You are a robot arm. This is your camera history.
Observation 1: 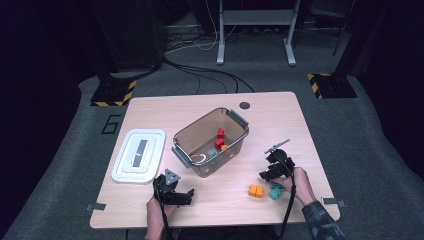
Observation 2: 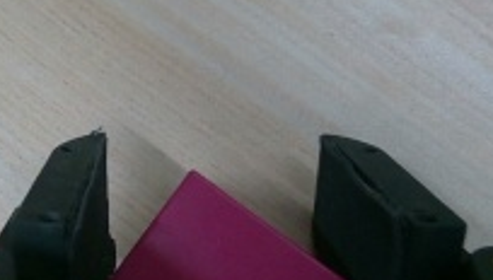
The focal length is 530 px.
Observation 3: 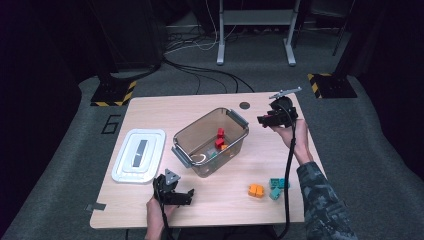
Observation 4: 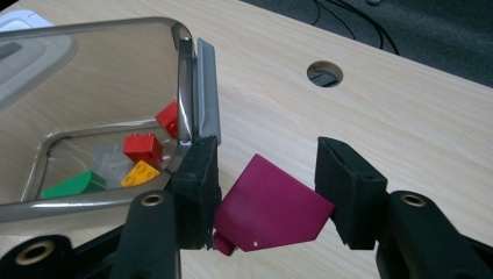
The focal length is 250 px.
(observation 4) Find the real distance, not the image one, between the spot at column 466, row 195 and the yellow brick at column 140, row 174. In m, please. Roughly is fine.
The distance from the spot at column 466, row 195 to the yellow brick at column 140, row 174 is 0.35 meters.

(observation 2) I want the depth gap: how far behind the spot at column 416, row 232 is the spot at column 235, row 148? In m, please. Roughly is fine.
Relative to the camera, the spot at column 235, row 148 is deeper than the spot at column 416, row 232 by 0.05 meters.

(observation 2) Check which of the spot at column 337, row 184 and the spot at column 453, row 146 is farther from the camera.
Between the spot at column 337, row 184 and the spot at column 453, row 146, the one lying at greater depth is the spot at column 453, row 146.

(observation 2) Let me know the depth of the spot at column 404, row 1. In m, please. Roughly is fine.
The camera depth at the spot at column 404, row 1 is 0.12 meters.

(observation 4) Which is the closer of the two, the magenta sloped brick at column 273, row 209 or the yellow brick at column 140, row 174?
Comparing the magenta sloped brick at column 273, row 209 and the yellow brick at column 140, row 174, the smaller distance from the camera belongs to the magenta sloped brick.

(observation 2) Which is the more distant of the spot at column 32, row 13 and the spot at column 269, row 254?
Of the spot at column 32, row 13 and the spot at column 269, row 254, the more distant from the viewpoint is the spot at column 32, row 13.

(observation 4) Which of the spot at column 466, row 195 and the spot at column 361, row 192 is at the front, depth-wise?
When the spot at column 466, row 195 and the spot at column 361, row 192 are compared by distance to the camera, the closer is the spot at column 361, row 192.

